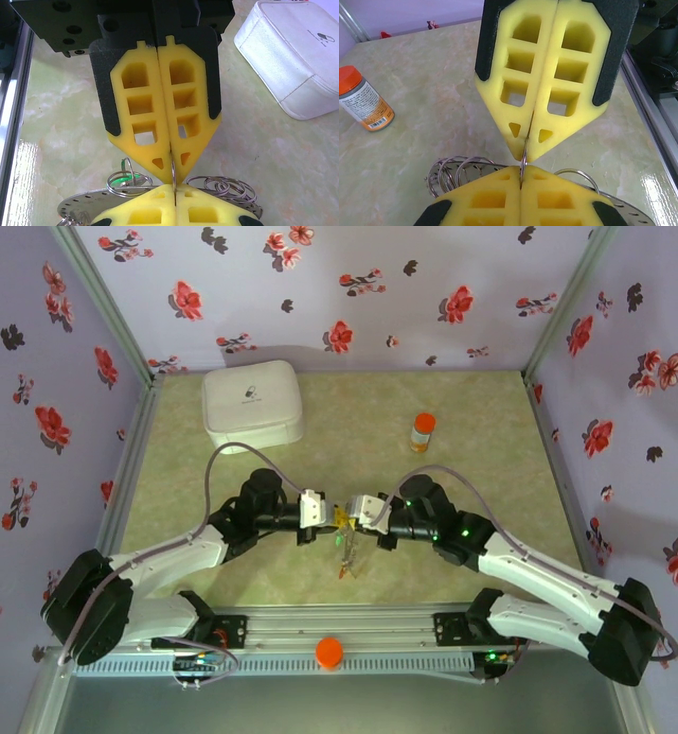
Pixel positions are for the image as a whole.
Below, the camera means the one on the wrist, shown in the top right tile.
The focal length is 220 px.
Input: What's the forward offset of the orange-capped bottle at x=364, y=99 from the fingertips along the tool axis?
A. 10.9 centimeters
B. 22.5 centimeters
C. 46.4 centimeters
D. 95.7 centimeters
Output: B
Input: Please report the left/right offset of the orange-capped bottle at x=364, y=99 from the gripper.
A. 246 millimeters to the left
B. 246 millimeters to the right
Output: A
